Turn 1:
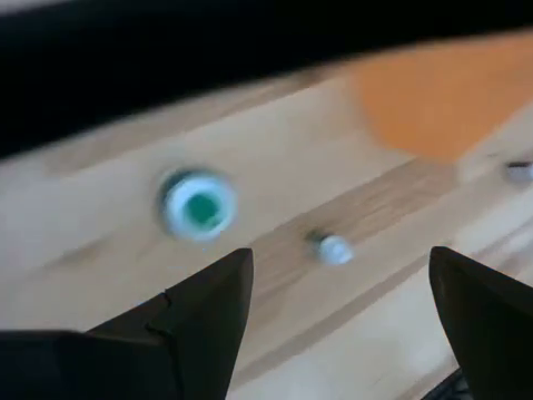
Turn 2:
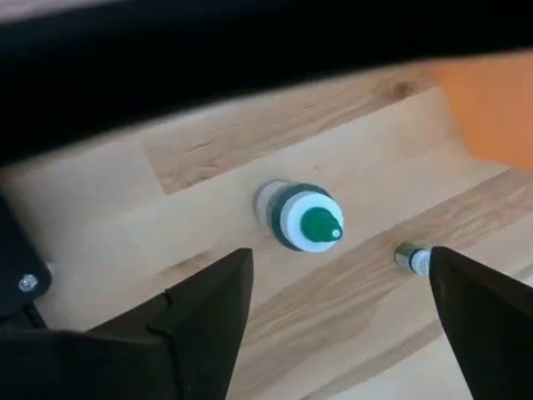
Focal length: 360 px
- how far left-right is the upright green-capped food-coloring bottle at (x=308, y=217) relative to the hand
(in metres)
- The horizontal offset in the image from the tool tip to the upright green-capped food-coloring bottle at (x=308, y=217) is 0.012 m to the left.
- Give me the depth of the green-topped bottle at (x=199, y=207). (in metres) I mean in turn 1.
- The camera sees the green-topped bottle at (x=199, y=207) at a depth of 0.148 m.
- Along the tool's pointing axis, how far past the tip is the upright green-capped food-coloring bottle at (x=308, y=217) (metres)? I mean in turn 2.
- The upright green-capped food-coloring bottle at (x=308, y=217) lies ahead of the gripper tips, along the gripper axis, by 0.047 m.
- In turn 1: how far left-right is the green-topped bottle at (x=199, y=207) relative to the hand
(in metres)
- Seen from the wrist camera, the green-topped bottle at (x=199, y=207) is offset from the fingertips by 0.056 m to the left.
